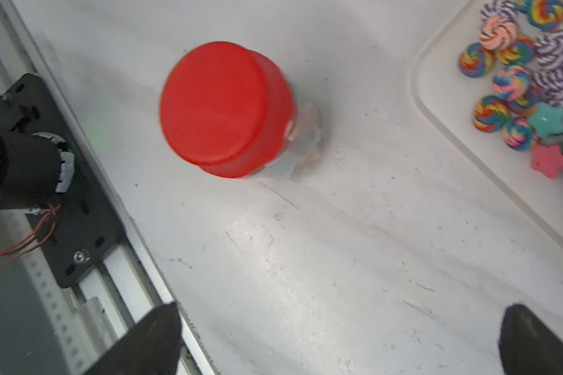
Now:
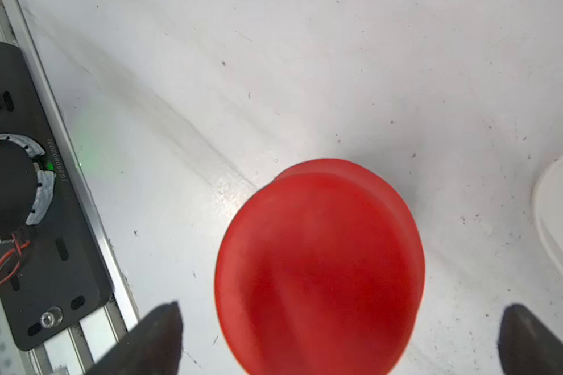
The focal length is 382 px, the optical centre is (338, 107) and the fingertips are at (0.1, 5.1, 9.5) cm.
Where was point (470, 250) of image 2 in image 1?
[374, 135]
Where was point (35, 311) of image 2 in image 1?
[69, 255]
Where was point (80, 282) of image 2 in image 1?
[100, 227]
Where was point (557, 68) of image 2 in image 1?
out of view
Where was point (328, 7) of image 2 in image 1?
out of view
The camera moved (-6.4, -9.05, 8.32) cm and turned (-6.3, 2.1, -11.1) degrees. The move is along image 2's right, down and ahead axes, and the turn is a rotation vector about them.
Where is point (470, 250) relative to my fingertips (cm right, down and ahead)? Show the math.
Same point in image 1: (374, 135)
Lens distortion: small
Without the rotation = (374, 135) rotated by (6.3, -2.1, 11.1) degrees = (358, 98)
Parallax in y = 98 - 250 = -152 px
Pixels from centre = 98 - 107 = -9 px
Depth = (focal length * move down - pixels from centre * move ahead) / parallax = (382 * (-9.05) - (-9) * 8.32) / (-152) = (-3457.1 - (-74.88)) / (-152) = -3382.22 / (-152) = 22.3 cm
Right of the camera: about 7.7 cm
Down from the camera: about 7.8 cm
From the fingertips = (right, down, depth) - fingertips = (7.7, 7.8, 22.3) - (0.1, 5.1, 9.5) = (7.6, 2.7, 12.8) cm
Is that point where the fingertips would close? no
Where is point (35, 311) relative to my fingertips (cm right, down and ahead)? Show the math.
Same point in image 1: (69, 255)
Lens distortion: small
Without the rotation = (69, 255) rotated by (6.3, -2.1, 11.1) degrees = (36, 157)
Parallax in y = 157 - 311 = -154 px
Pixels from centre = 157 - 107 = 50 px
Depth = (focal length * move down - pixels from centre * move ahead) / parallax = (382 * (-9.05) - 50 * 8.32) / (-154) = (-3457.1 - 416) / (-154) = -3873.1 / (-154) = 25.1 cm
Right of the camera: about -19.9 cm
Down from the camera: about 12.6 cm
From the fingertips = (right, down, depth) - fingertips = (-19.9, 12.6, 25.1) - (0.1, 5.1, 9.5) = (-20.0, 7.5, 15.6) cm
Is that point where the fingertips would close? no
